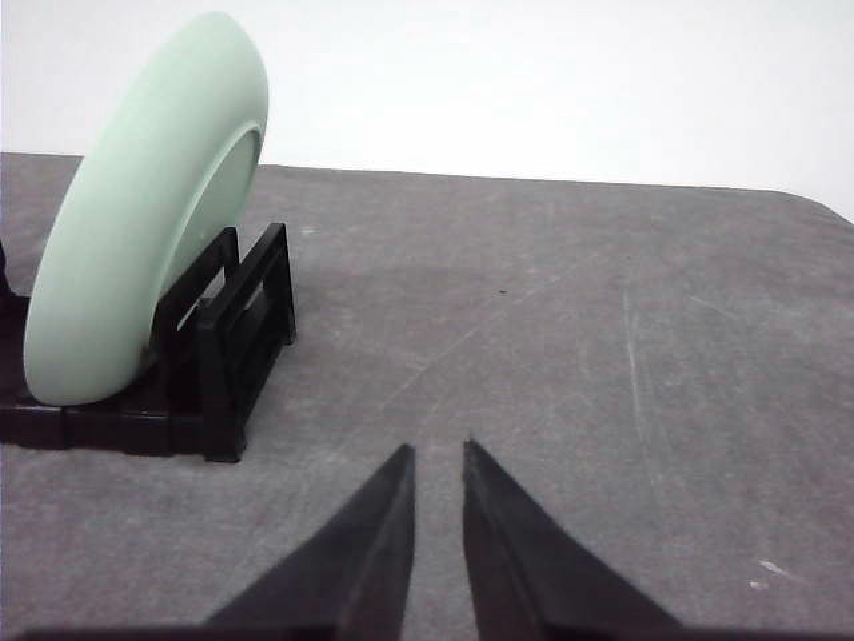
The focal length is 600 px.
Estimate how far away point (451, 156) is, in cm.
71.0
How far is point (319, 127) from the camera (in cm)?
69.9
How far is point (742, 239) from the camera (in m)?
0.578
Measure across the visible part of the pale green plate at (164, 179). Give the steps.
Actual span ≈ 17.5 cm
Edge pixels: (31, 391), (252, 44)
Span in pixels = √((252 − 31)² + (391 − 44)²) = 411 px
